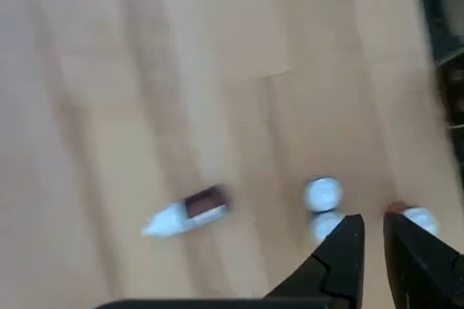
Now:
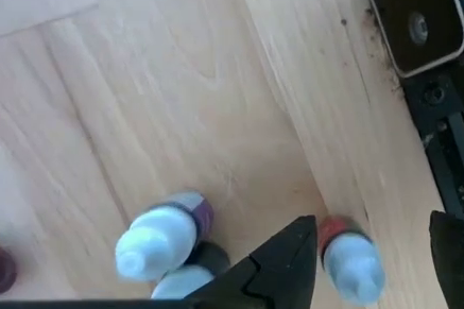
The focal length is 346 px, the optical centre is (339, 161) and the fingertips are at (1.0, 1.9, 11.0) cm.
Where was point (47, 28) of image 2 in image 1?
[268, 79]
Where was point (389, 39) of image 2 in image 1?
[448, 106]
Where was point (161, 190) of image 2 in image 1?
[308, 172]
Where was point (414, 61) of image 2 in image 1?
[460, 120]
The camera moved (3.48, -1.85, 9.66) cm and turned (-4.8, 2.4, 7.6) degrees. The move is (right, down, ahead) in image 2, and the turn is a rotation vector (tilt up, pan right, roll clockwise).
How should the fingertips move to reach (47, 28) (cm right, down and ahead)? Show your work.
Match in image 1: (268, 79)
Lens distortion: small
With the camera's turn undone = (268, 79) rotated by (4.8, -2.4, -7.6) degrees = (238, 58)
Shift in x = 238 - 47 = 191 px
Pixels from centre = 238 - 339 = -101 px
Depth = (focal length * move right - pixels from centre * move ahead) / shift = (346 * 3.48 - (-101) * 9.66) / 191 = (1204.08 - (-975.66)) / 191 = 2179.74 / 191 = 11.4 cm
Right of the camera: about -9.8 cm
Down from the camera: about -4.5 cm
Offset = (right, down, depth) - fingertips = (-9.8, -4.5, 11.4) - (1.0, 1.9, 11.0) = (-10.8, -6.4, 0.4) cm
Between the fingers? no
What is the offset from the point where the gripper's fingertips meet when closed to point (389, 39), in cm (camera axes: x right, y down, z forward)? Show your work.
Match in image 1: (448, 106)
Lens distortion: small
With the camera's turn undone = (448, 106) rotated by (4.8, -2.4, -7.6) degrees = (424, 64)
Shift in x = 424 - 389 = 35 px
Pixels from centre = 424 - 339 = 85 px
Depth = (focal length * move right - pixels from centre * move ahead) / shift = (346 * 3.48 - 85 * 9.66) / 35 = (1204.08 - 821.1) / 35 = 382.98 / 35 = 10.9 cm
Right of the camera = (x - centre x) * depth / focal length = (389 - 339) * 10.9 / 346 = 1.6 cm
Down from the camera = (y - centre y) * depth / focal length = (39 - 161) * 10.9 / 346 = -3.8 cm
Offset = (right, down, depth) - fingertips = (1.6, -3.8, 10.9) - (1.0, 1.9, 11.0) = (0.6, -5.7, -0.1) cm
Between the fingers? no
